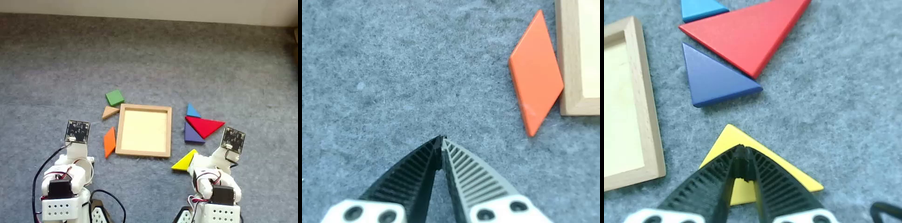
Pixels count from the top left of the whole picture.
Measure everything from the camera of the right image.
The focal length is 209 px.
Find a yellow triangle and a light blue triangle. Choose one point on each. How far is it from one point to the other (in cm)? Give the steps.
Yellow triangle: at (730, 137), depth ≈ 13.1 cm
Light blue triangle: at (700, 8), depth ≈ 14.7 cm
Gap in the image plane ≈ 9.1 cm
Depth gap = 14.7 - 13.1 = 1.6 cm
Straight-line distance = sqrt(gap in the image plane^2 + depth gap^2) = sqrt(9.1^2 + 1.6^2) = 9.2 cm
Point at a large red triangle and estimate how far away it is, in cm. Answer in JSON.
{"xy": [750, 31], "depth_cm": 13.6}
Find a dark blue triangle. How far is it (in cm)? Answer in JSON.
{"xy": [714, 77], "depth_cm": 13.7}
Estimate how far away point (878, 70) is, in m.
0.13
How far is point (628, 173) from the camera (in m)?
0.14
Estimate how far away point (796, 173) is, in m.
0.12
